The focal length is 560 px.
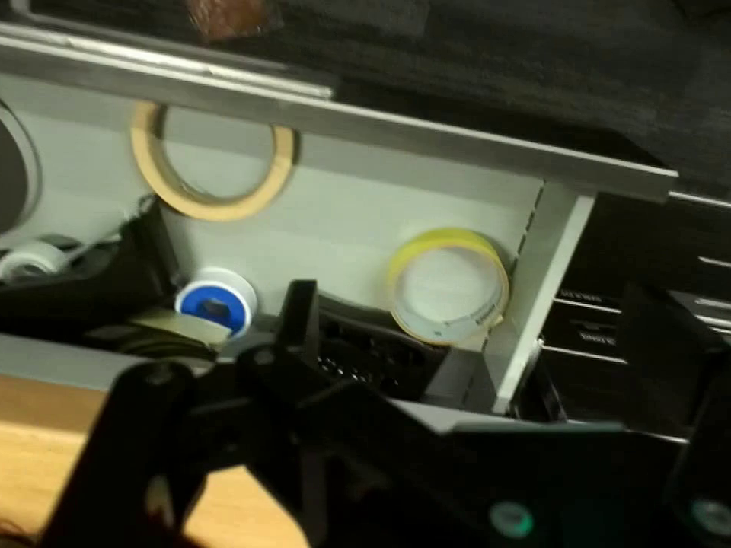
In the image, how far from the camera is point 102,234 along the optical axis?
16.70 inches

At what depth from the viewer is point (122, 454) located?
8.5cm

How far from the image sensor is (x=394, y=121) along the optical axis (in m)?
0.310

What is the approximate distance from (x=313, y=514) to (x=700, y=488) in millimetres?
62

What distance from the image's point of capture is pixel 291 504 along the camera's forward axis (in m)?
0.106

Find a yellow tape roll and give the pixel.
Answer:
(448,285)

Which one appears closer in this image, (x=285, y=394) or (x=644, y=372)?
(x=285, y=394)

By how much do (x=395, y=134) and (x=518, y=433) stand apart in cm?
24.3

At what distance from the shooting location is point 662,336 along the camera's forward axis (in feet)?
0.454

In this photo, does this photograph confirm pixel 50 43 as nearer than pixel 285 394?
No

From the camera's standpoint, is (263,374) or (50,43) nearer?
(263,374)

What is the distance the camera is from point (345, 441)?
0.084 m

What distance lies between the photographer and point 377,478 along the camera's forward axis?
0.080 metres

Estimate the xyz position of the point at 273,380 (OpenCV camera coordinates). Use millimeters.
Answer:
(-17, 20, 106)

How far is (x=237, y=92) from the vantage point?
12.21 inches

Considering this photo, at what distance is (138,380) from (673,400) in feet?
0.394

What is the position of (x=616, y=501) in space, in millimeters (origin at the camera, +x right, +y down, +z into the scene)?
(36, 33, 80)

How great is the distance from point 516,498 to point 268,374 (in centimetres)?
5.5

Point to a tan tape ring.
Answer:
(215, 167)
